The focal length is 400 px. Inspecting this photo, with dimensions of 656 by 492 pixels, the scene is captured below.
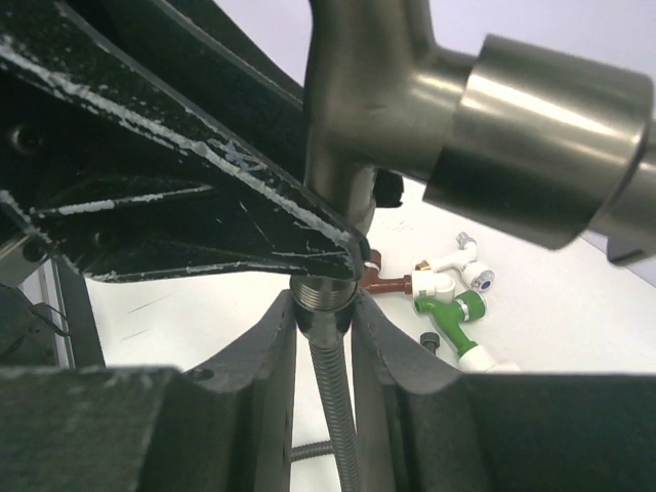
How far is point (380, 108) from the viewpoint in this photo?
0.242 feet

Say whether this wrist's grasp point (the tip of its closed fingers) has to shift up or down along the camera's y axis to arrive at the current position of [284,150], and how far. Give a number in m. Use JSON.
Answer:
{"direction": "up", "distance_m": 0.042}

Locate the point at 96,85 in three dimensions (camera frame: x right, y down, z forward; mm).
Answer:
(-45, -32, 77)

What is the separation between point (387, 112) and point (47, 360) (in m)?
0.563

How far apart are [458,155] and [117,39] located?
7.6cm

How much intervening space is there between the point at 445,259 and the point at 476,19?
0.406 meters

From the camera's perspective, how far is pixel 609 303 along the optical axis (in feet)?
1.798

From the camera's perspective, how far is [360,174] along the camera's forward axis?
8.7cm

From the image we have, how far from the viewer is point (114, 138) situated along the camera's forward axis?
93mm

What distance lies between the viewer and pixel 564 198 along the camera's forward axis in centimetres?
6.9

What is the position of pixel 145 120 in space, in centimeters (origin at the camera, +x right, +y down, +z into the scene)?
(-3.8, -2.7, 8.1)

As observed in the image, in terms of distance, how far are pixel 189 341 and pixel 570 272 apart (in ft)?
1.803

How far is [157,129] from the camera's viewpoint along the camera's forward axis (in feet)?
0.270

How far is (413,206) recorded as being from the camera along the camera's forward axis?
693mm

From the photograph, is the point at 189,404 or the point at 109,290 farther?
the point at 109,290

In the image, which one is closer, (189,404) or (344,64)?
(189,404)

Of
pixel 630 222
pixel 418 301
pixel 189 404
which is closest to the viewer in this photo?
pixel 189 404

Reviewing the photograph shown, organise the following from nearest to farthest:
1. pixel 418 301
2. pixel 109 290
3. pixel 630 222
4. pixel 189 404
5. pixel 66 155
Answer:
pixel 189 404 < pixel 630 222 < pixel 66 155 < pixel 418 301 < pixel 109 290

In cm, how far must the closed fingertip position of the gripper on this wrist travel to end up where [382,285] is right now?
40.2

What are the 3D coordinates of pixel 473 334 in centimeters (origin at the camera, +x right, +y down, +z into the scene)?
(18.6, 10.8, 51.6)

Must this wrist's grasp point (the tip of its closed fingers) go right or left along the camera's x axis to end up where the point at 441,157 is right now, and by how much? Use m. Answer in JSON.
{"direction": "right", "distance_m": 0.022}

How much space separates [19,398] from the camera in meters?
0.033

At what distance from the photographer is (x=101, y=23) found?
0.084 meters

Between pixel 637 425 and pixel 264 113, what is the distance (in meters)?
0.087

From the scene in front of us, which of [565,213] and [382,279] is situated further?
[382,279]

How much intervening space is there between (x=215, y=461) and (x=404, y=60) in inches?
2.74

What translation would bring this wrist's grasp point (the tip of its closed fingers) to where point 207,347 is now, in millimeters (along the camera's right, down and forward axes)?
(-153, 106, 358)
